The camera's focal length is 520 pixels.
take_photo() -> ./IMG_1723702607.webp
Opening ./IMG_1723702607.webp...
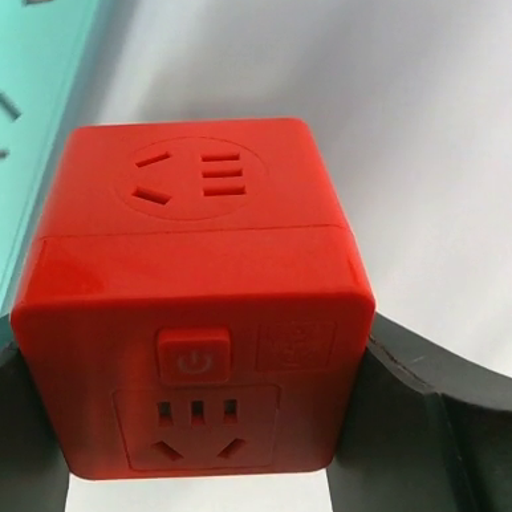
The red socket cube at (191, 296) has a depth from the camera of 8.2cm.
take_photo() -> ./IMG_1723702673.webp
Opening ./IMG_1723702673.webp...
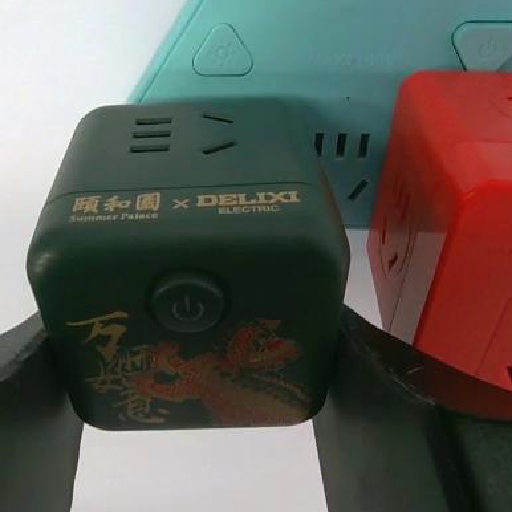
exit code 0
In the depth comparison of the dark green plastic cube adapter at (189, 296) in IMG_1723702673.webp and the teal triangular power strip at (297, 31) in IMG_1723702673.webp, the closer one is the dark green plastic cube adapter.
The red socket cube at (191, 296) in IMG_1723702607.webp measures 5.8cm across.
